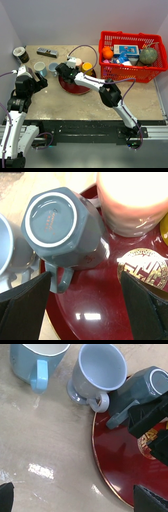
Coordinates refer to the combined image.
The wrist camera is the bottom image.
Q1. Looking at the picture, what's the actual width of the pale footed mug at (99,368) in meters? Just the number.
A1. 0.079

Q2. how long is the pale footed mug at (99,368)
Give it in meters. Just the number.
A2. 0.115

Q3. what is distance of the pale footed mug at (99,368) to the camera
Give it in meters. Just the number.
A3. 0.357

